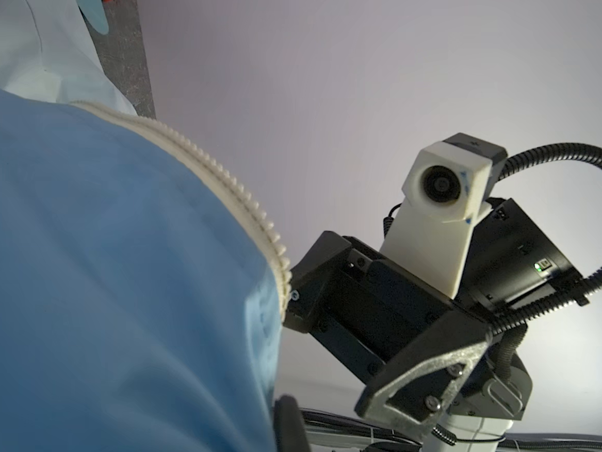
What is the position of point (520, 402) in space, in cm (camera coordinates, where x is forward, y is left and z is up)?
(27.5, -15.4, -11.8)

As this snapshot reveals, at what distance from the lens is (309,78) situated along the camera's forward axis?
627 mm

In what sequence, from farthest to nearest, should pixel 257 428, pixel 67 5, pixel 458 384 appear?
1. pixel 67 5
2. pixel 458 384
3. pixel 257 428

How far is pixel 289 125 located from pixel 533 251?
0.49 meters

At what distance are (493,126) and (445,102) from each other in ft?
0.28

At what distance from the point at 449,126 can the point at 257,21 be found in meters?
0.38

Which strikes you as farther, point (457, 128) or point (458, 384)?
point (457, 128)

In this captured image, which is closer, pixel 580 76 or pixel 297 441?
pixel 297 441

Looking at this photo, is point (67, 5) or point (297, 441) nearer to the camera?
point (297, 441)

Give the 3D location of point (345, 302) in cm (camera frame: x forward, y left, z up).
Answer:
(20.9, -2.4, -4.2)

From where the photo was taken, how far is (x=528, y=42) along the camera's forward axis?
1.923 feet

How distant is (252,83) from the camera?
0.64m

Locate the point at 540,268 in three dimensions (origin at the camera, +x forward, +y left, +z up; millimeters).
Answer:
(233, -143, -24)

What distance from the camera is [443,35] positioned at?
0.59m

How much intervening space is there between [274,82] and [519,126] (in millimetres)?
413

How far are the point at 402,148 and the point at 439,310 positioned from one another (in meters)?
0.51

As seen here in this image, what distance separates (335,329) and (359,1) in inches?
21.97

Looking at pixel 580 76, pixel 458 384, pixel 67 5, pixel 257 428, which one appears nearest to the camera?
pixel 257 428

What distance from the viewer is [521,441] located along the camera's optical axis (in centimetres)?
76.7

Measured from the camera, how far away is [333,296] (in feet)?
0.69

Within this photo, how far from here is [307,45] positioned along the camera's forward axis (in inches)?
24.09

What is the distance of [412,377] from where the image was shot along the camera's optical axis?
16.4 cm

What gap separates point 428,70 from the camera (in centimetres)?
60.9
